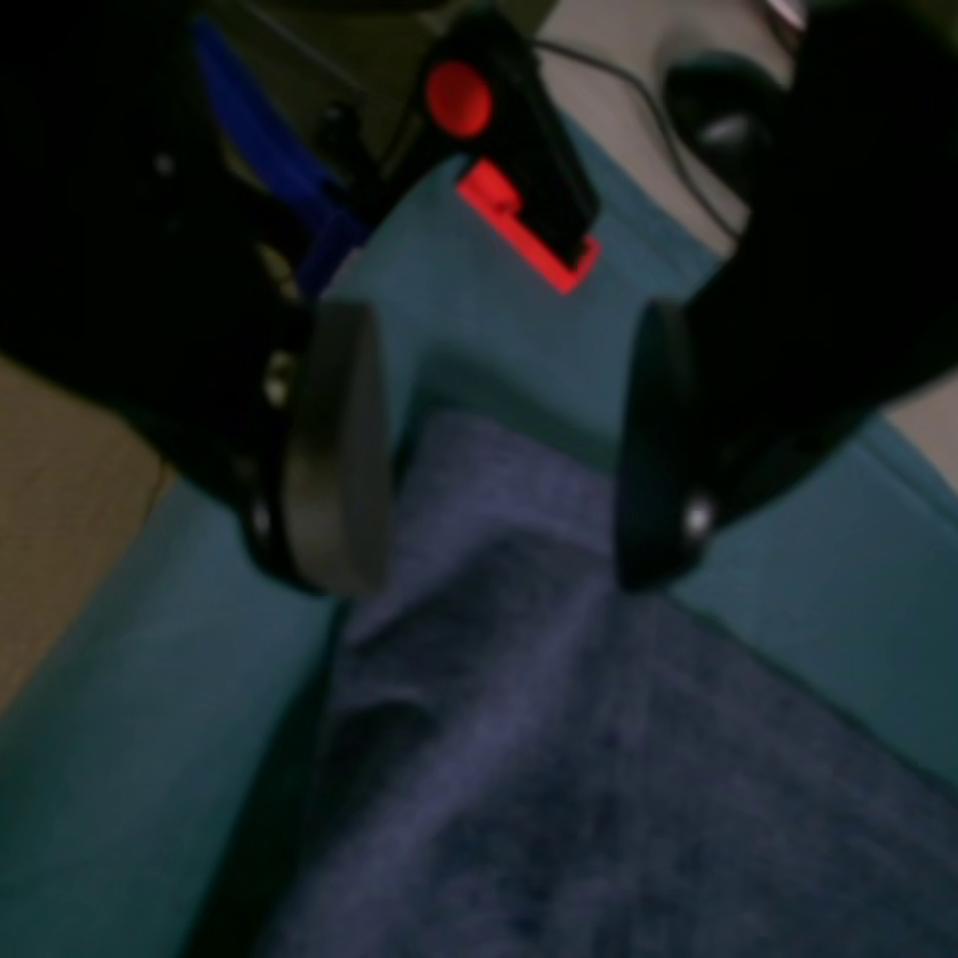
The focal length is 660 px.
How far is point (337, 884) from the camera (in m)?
0.149
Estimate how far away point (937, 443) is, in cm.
40.5
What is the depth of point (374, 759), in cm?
16.1
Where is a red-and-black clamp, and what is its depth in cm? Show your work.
Position in the image: (524, 184)
Edge pixels: (463, 175), (565, 130)
Span in pixels = √((565 - 463)² + (175 - 130)²) = 111 px
True span ≈ 4.2 cm
Distance from the camera = focal length × true span / span in pixels = 660 × 4.2 / 111 = 25.0 cm
